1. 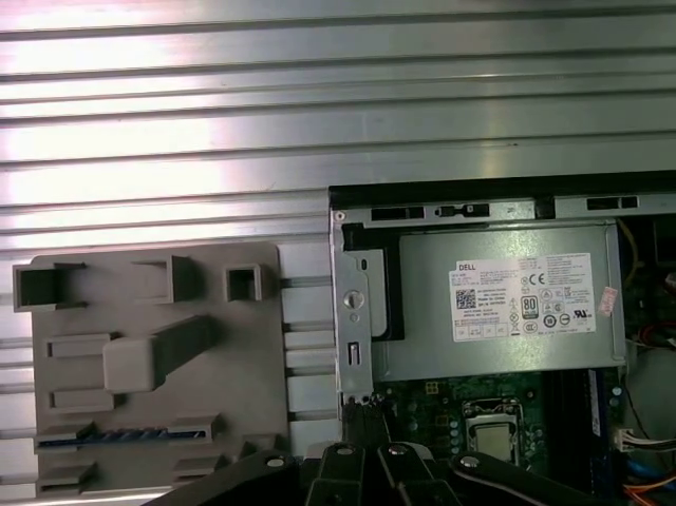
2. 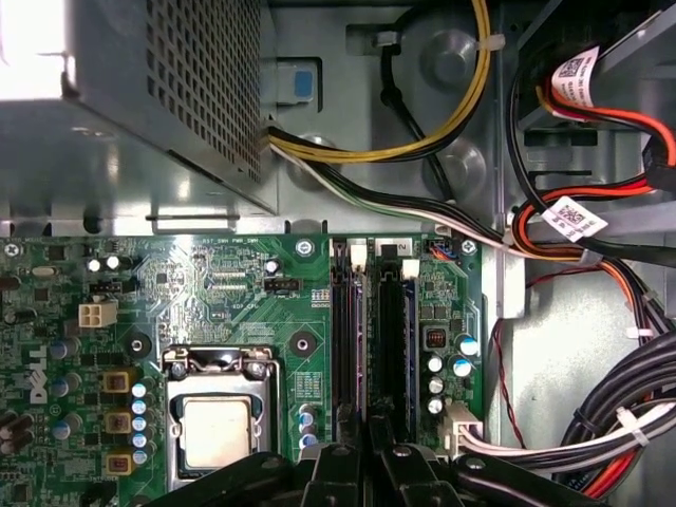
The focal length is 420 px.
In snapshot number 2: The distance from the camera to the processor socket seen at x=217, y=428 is 18.3 cm.
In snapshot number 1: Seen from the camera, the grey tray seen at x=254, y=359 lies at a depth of 36.8 cm.
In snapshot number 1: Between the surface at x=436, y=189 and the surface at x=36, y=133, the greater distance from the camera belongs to the surface at x=36, y=133.
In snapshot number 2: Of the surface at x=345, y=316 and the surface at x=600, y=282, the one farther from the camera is the surface at x=600, y=282.
